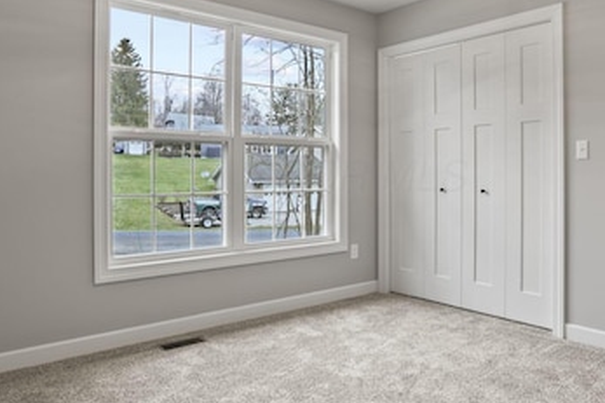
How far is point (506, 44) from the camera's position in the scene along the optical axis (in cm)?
363

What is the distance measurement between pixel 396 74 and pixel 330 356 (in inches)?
99.2

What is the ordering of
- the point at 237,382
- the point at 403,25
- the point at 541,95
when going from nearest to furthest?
the point at 237,382, the point at 541,95, the point at 403,25

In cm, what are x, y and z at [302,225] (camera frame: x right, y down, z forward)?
(1, 19, 438)

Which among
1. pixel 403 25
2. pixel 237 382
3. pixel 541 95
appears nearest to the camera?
pixel 237 382

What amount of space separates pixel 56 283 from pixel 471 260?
278 cm

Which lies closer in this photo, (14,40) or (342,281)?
(14,40)

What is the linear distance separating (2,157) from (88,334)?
1.11 metres

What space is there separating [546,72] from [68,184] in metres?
3.05

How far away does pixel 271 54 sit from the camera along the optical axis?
13.5 ft

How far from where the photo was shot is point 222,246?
3.89 meters

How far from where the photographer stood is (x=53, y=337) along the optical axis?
3.20 metres

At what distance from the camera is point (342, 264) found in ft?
14.7

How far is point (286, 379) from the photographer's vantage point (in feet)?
9.25

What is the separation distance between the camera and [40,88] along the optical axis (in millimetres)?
3090

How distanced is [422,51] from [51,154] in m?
2.81

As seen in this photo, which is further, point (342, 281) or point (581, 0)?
point (342, 281)

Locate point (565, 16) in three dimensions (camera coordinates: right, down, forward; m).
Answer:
(1.69, -1.19, 3.22)

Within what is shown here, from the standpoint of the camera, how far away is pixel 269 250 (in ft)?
13.3

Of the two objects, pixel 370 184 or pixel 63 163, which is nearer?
pixel 63 163

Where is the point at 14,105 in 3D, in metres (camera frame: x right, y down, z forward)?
(-1.53, -0.52, 3.01)

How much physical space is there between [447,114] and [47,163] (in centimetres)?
277

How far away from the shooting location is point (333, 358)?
3094 mm
